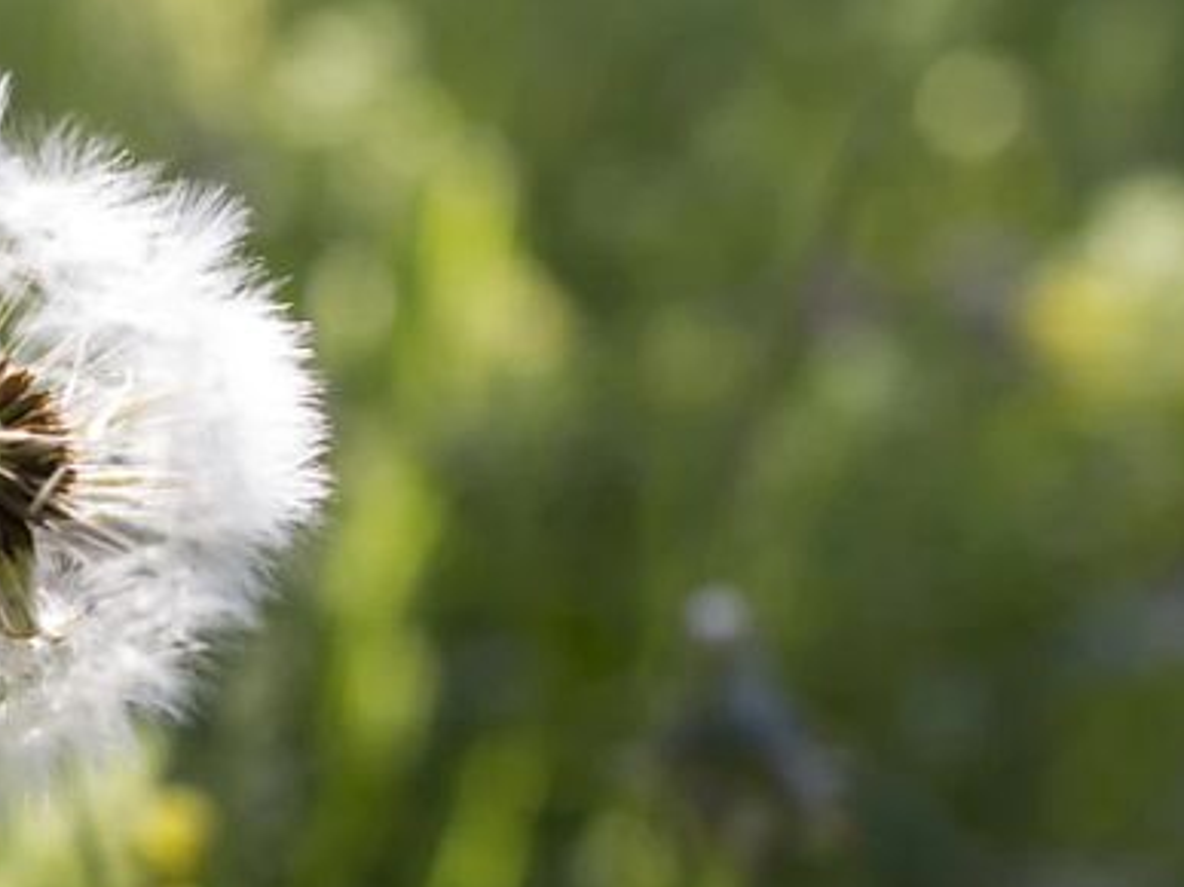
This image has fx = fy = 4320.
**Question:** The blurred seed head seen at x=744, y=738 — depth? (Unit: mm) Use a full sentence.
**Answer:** In camera coordinates, the blurred seed head seen at x=744, y=738 has a depth of 328 mm.

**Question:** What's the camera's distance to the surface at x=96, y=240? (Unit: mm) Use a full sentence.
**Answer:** The surface at x=96, y=240 is at a depth of 247 mm.

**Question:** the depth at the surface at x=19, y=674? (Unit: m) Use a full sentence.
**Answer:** In this image, the depth of the surface at x=19, y=674 is roughly 0.233 m.

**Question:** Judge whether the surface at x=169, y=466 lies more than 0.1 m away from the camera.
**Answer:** yep

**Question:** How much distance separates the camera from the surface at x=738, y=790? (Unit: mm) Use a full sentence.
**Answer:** In camera coordinates, the surface at x=738, y=790 has a depth of 331 mm.

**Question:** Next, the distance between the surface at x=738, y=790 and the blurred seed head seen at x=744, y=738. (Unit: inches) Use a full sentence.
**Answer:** The surface at x=738, y=790 and the blurred seed head seen at x=744, y=738 sit about 0.2 in from each other.

